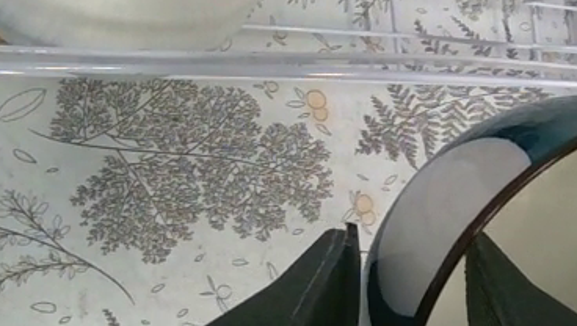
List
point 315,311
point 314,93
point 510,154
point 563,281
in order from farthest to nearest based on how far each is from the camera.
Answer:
point 314,93 → point 563,281 → point 510,154 → point 315,311

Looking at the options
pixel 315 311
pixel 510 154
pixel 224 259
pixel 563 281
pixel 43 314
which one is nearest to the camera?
pixel 315 311

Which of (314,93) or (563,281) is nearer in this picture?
(563,281)

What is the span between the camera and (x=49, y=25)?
239mm

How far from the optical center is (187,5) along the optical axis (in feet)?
0.803

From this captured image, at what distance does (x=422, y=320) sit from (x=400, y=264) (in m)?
0.014

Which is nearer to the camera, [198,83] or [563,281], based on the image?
[563,281]

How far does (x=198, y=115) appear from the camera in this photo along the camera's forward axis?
0.320 metres

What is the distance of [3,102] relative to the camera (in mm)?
286

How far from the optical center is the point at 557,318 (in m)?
0.087

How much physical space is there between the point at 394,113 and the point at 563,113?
23.5cm

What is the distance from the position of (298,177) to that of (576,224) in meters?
0.185

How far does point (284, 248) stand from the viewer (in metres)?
0.332

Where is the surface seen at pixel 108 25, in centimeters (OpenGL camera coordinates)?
(-5.8, 4.6, -23.9)

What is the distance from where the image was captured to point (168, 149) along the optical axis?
0.312 meters

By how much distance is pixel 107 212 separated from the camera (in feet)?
0.979

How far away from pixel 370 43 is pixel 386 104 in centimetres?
3.5

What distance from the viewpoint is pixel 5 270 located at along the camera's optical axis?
0.920ft

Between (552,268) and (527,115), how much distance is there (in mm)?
52

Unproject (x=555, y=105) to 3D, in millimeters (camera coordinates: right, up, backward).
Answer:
(60, 13, -143)

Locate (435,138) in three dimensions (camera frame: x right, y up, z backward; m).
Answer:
(0.085, 0.014, -0.381)

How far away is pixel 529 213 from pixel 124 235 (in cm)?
18.8
